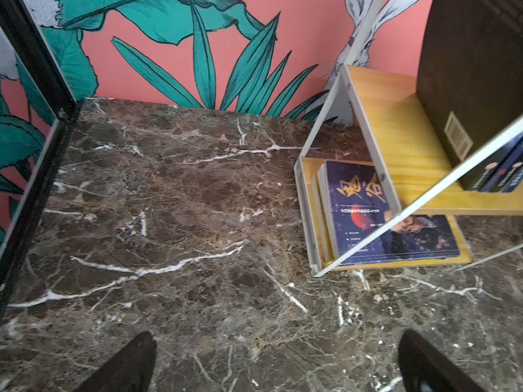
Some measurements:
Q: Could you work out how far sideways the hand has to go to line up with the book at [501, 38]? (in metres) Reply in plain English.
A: For the fingers to line up with the book at [501, 38], the hand should shift 0.16 m right.
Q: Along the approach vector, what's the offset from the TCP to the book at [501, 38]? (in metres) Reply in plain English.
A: The forward offset of the book at [501, 38] from the gripper's fingertips along the approach axis is 0.14 m.
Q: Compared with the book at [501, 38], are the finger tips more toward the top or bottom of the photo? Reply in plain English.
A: The finger tips are nearer the bottom of the photo than the book at [501, 38].
